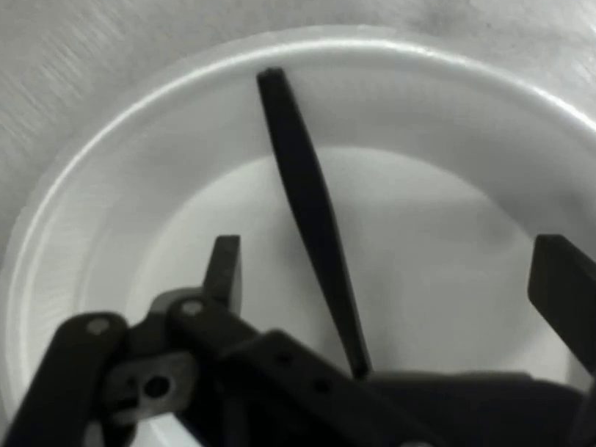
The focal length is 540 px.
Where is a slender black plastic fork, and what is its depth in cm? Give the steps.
Location: (295, 154)
Endpoints: (298, 228), (334, 217)
Apparent span = √((334 - 298)² + (228 - 217)²) = 38 px
Physical span ≈ 1.1 cm
Depth = focal length · physical span / apparent span = 540 · 1.1 / 38 = 15.6 cm
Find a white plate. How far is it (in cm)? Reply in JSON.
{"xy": [471, 165], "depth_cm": 16.5}
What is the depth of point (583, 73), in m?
0.164
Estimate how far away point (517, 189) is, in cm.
16.4
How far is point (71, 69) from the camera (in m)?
0.182
